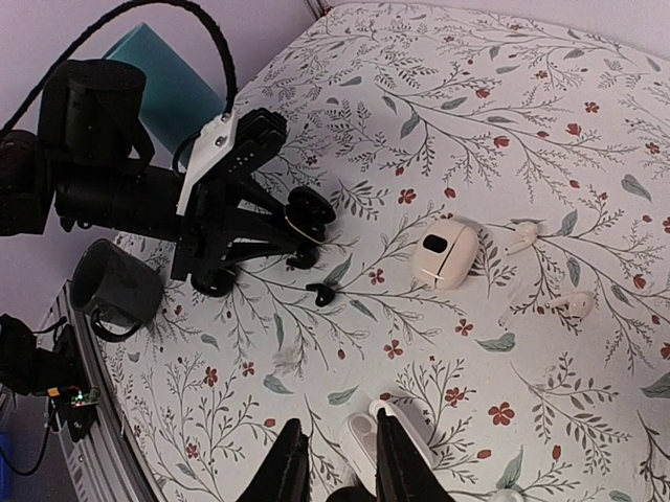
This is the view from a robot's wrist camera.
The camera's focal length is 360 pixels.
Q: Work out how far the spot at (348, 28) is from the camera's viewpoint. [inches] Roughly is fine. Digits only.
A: 20
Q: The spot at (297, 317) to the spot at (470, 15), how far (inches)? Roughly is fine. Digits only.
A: 18
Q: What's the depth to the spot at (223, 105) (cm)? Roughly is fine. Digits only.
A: 40
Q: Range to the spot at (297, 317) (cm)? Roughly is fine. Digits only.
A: 30
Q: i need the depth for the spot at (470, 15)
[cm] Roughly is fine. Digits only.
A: 41
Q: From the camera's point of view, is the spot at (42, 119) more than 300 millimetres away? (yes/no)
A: No.
